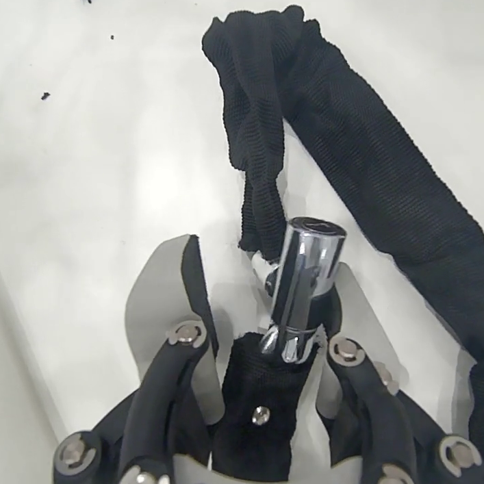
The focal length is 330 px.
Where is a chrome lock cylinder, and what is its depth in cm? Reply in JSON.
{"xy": [304, 277], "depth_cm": 10.3}
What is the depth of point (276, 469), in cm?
11.8
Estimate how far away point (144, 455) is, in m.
0.06
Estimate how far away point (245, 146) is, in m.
0.12
